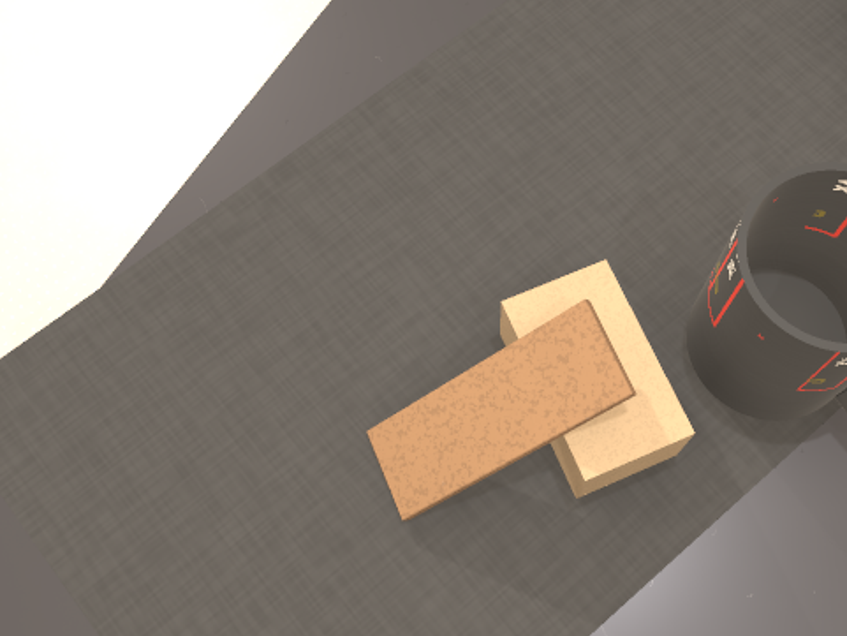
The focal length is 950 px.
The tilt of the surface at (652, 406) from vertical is 90°.
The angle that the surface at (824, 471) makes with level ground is 0°.
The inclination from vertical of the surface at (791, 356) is 0°.
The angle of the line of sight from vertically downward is 21°.
